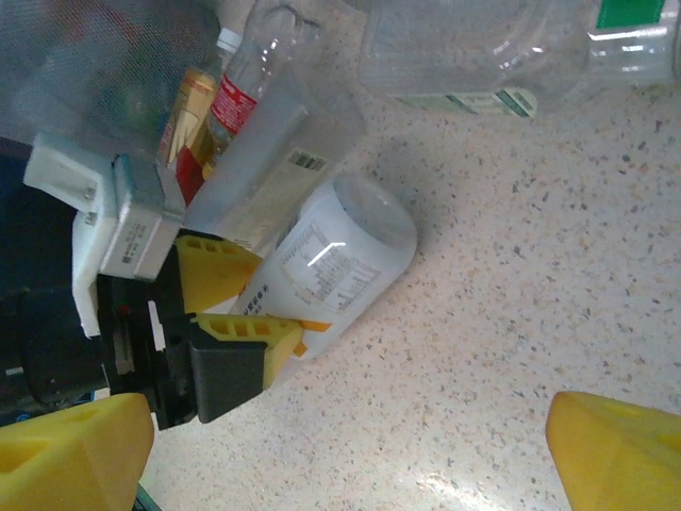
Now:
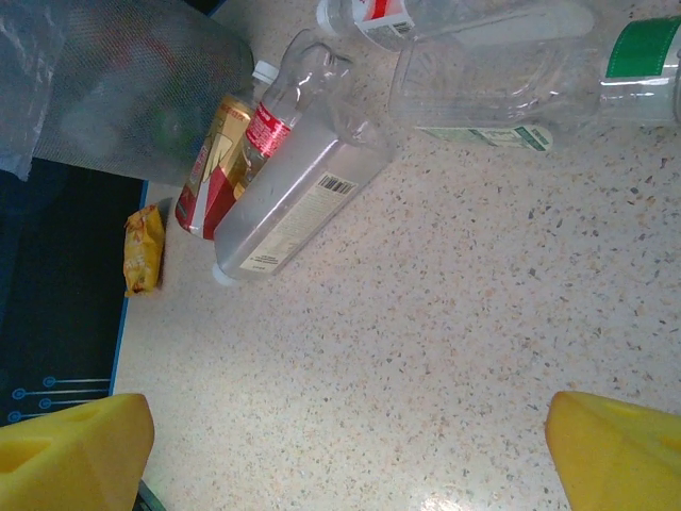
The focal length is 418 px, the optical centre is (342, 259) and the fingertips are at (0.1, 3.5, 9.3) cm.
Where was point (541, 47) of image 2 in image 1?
[523, 1]
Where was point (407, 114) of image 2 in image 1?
[379, 80]
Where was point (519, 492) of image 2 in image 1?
[506, 482]
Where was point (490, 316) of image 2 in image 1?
[472, 298]
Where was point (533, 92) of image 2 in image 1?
[514, 49]
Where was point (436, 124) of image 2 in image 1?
[411, 90]
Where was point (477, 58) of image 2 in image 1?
[454, 15]
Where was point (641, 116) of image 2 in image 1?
[634, 74]
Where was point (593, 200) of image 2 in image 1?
[581, 170]
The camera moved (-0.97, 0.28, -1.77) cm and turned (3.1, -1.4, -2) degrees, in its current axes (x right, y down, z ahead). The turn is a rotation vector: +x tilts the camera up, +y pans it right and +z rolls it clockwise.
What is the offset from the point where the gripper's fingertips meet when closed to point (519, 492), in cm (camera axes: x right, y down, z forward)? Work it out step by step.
Same point in image 1: (506, 482)
Lens distortion: small
With the camera's turn undone = (506, 482) rotated by (-3.1, 1.4, 2) degrees = (515, 520)
Disparity in y = 520 − 492 = 28 px
Pixels from centre = 520 − 259 = 261 px
Depth = (focal length × move down − pixels from centre × move ahead) / disparity = (418 × 0.28 − 261 × (-1.77)) / 28 = (117.04 − (-461.97)) / 28 = 579.01 / 28 = 20.7 cm
Right of the camera ≈ 8.9 cm
Down from the camera ≈ 11.7 cm
From the fingertips = (right, down, depth) − fingertips = (8.9, 11.7, 20.7) − (0.1, 3.5, 9.3) = (8.8, 8.2, 11.4) cm
Between the fingers? no
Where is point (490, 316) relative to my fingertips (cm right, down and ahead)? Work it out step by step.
Same point in image 1: (472, 298)
Lens distortion: small
With the camera's turn undone = (472, 298) rotated by (-3.1, 1.4, 2) degrees = (482, 326)
Disparity in y = 326 − 316 = 10 px
Pixels from centre = 326 − 259 = 67 px
Depth = (focal length × move down − pixels from centre × move ahead) / disparity = (418 × 0.28 − 67 × (-1.77)) / 10 = (117.04 − (-118.59)) / 10 = 235.63 / 10 = 23.6 cm
Right of the camera = (x − centre x) × depth / focal length = (490 − 342) × 23.6 / 418 = 8.4 cm
Down from the camera = (y − centre y) × depth / focal length = (316 − 259) × 23.6 / 418 = 3.2 cm
From the fingertips = (right, down, depth) − fingertips = (8.4, 3.2, 23.6) − (0.1, 3.5, 9.3) = (8.3, -0.3, 14.3) cm
Between the fingers? no
